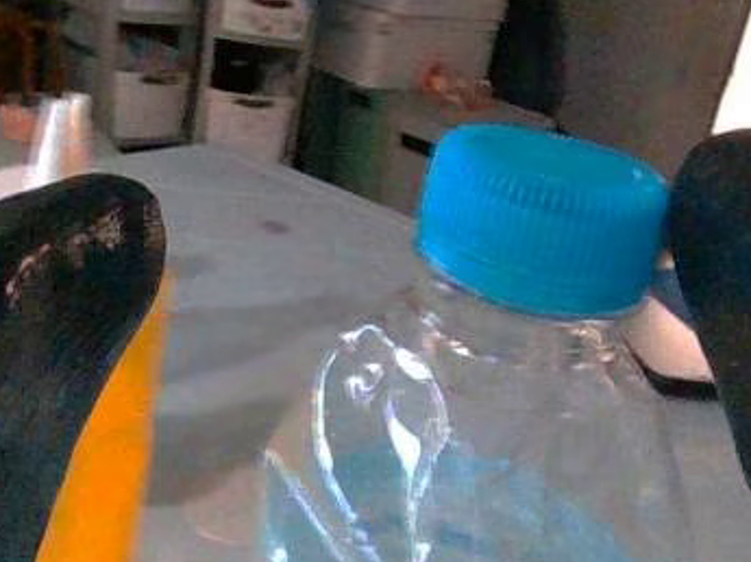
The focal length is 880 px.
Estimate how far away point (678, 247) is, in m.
0.10
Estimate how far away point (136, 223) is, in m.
0.10
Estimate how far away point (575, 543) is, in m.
0.10
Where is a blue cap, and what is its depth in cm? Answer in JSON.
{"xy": [540, 223], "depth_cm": 9.7}
